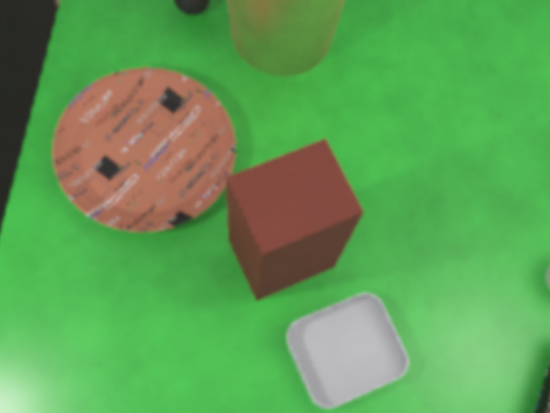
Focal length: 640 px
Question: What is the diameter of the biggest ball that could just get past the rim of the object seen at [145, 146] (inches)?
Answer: 7

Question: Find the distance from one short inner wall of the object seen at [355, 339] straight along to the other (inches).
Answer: 4

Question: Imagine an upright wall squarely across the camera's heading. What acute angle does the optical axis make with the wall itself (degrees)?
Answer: 22

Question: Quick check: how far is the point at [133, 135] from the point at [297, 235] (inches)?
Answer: 11

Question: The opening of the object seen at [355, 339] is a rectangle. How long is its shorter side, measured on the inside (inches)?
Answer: 4

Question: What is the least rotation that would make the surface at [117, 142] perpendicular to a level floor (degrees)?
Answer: 90

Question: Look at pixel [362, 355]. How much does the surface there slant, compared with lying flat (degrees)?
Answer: 0

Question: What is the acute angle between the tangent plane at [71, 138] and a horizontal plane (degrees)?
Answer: 33

